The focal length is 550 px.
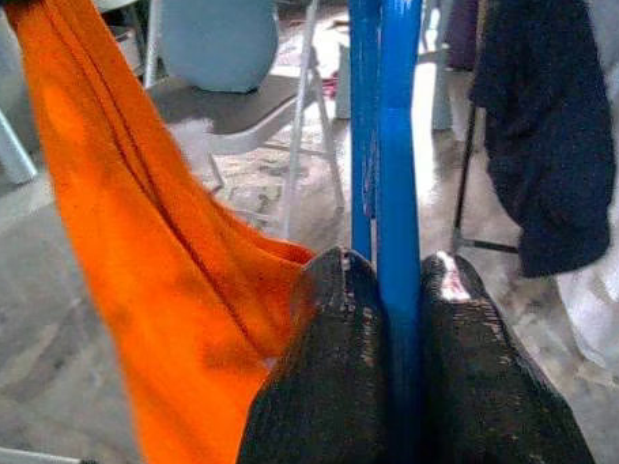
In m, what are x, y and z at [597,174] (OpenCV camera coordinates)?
(0.344, -0.068, 0.636)

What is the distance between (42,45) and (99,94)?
26 mm

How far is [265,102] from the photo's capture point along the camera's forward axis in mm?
1121

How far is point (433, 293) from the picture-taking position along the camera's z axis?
2.96 inches

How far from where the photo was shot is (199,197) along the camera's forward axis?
253 millimetres

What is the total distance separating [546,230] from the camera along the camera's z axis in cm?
71.1

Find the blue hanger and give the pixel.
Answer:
[392,136]

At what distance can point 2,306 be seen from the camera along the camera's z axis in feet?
4.163

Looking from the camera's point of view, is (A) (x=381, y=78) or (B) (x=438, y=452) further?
(A) (x=381, y=78)

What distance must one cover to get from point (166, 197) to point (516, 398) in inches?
8.06

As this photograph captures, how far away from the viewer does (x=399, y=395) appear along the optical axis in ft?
0.233

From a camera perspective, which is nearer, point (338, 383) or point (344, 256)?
point (338, 383)

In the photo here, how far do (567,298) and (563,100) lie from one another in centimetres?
34.5

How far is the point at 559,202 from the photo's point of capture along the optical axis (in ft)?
2.182

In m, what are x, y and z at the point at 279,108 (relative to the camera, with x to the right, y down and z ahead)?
(-0.057, -0.241, 1.093)

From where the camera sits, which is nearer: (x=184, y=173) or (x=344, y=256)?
(x=344, y=256)

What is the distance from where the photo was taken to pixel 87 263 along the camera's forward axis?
23.7 cm

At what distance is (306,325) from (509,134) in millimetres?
719
